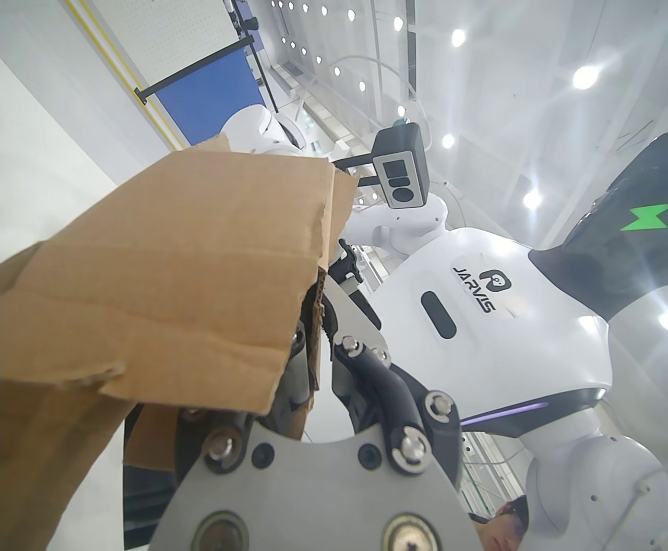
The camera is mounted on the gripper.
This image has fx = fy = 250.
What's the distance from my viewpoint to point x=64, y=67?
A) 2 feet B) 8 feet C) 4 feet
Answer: C)
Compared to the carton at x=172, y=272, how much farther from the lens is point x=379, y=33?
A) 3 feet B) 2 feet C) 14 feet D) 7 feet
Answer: C)
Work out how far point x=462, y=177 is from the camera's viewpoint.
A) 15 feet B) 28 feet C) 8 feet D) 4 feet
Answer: A)
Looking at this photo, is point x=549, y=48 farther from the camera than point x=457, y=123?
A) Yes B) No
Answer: B)
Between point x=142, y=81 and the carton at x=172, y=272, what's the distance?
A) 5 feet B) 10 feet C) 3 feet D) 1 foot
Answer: B)
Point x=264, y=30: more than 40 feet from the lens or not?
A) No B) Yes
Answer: A)
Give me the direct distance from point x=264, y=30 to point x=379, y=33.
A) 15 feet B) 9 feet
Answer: B)
